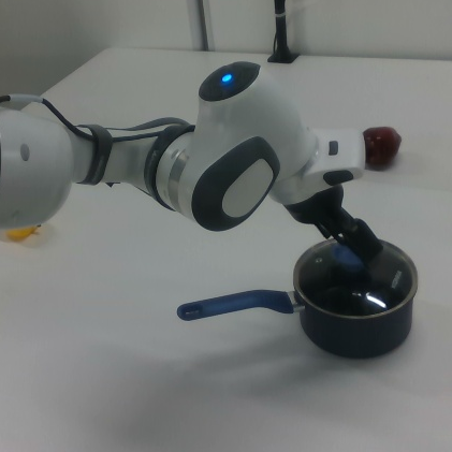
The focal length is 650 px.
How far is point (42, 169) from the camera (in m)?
0.55
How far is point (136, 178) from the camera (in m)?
0.76
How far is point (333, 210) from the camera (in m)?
0.80
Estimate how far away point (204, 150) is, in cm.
67.8
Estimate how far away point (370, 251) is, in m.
0.81
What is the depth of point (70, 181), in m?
0.59
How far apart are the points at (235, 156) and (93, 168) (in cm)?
15.7
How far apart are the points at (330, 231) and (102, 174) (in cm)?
30.4
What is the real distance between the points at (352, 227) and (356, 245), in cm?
2.4
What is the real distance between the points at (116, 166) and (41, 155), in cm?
19.0
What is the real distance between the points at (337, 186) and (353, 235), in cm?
6.3
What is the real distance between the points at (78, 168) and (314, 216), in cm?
29.4
